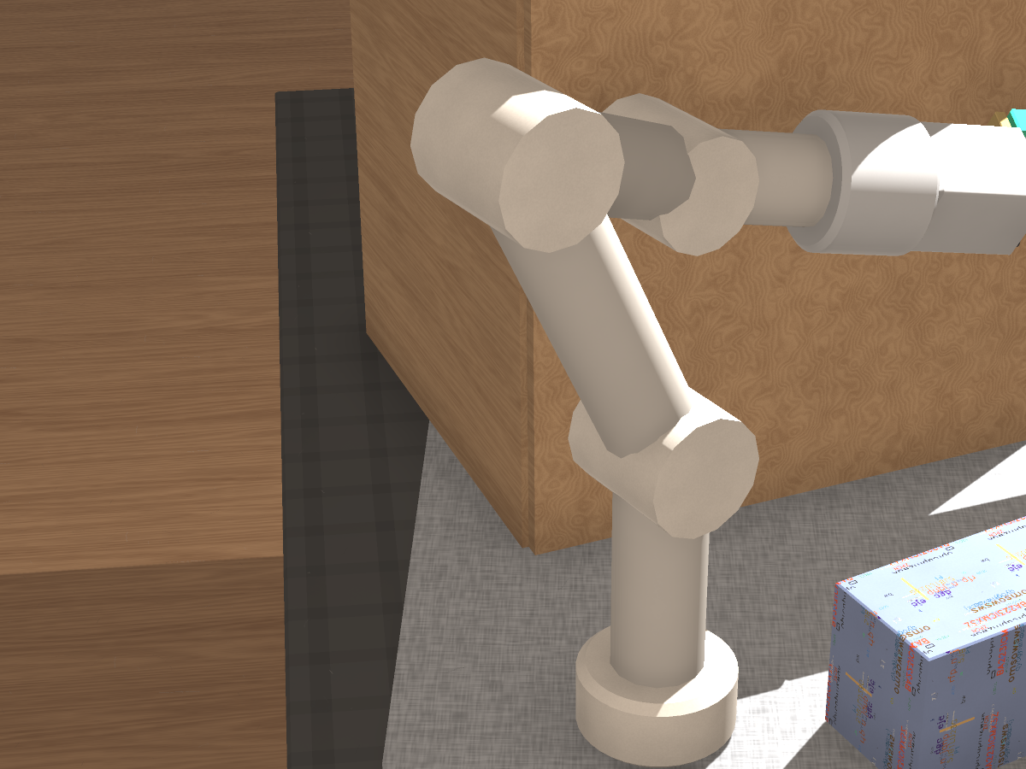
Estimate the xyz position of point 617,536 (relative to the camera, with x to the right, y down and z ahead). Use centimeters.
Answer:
(4.4, 6.4, 91.5)

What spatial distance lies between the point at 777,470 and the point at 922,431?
86 millimetres

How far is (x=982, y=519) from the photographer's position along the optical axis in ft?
3.65

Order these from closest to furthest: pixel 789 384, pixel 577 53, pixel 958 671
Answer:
pixel 958 671
pixel 577 53
pixel 789 384

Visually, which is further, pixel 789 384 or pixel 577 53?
pixel 789 384

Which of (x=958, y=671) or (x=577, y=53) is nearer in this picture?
(x=958, y=671)

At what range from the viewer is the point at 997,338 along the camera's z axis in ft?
3.74

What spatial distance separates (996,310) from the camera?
1.13 m

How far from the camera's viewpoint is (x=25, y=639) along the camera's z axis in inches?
90.02

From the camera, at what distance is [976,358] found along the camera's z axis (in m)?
1.14

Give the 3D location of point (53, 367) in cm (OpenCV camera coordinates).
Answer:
(-58.7, -2.1, 279.4)

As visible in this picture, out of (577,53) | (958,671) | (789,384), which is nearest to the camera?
(958,671)

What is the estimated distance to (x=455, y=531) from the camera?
43.67 inches

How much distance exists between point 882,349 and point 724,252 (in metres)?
0.12

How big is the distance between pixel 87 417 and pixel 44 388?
99 millimetres

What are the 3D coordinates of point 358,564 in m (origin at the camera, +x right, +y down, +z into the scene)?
(-0.077, 0.089, 1.086)

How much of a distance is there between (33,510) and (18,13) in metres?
1.68

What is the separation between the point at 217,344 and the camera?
2.84 m

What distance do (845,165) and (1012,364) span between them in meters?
0.25

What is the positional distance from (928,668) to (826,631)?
0.14 meters

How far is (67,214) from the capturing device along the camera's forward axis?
3.19 metres

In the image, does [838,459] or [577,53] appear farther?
[838,459]

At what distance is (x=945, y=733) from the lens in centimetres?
91.5
